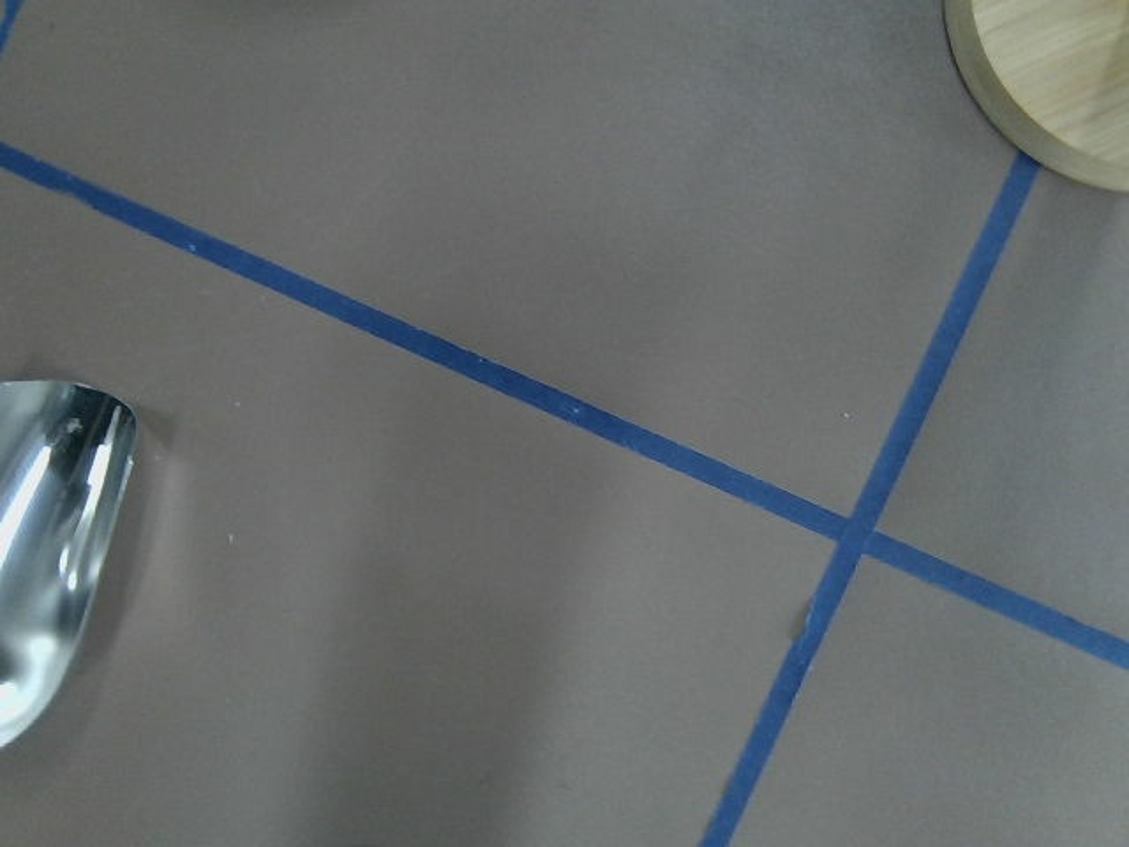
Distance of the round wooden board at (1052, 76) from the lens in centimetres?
About 30.0 cm from the camera.
